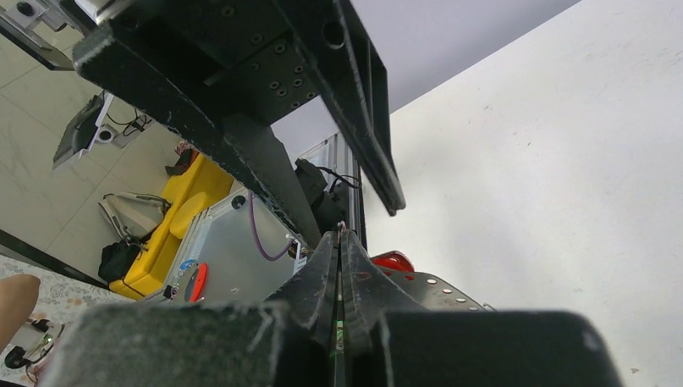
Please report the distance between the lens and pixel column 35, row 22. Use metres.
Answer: 0.68
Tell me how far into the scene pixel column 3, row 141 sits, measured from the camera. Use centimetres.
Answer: 225
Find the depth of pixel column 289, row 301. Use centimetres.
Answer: 8
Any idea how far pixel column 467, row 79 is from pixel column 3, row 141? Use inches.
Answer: 110
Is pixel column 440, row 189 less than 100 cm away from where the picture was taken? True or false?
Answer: true
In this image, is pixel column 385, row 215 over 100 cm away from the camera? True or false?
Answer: false
